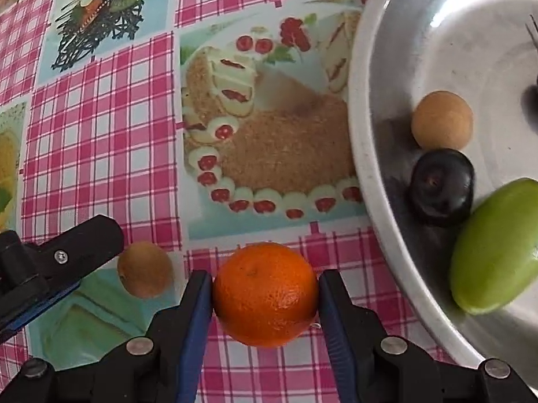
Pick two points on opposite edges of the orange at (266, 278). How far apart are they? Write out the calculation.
Real size ≈ 3.6 cm
Endpoints: (266, 241), (266, 348)
Size in the image = 348 - 241 = 107 px
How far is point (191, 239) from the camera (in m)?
0.163
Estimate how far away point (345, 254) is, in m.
0.143
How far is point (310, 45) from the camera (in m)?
0.166
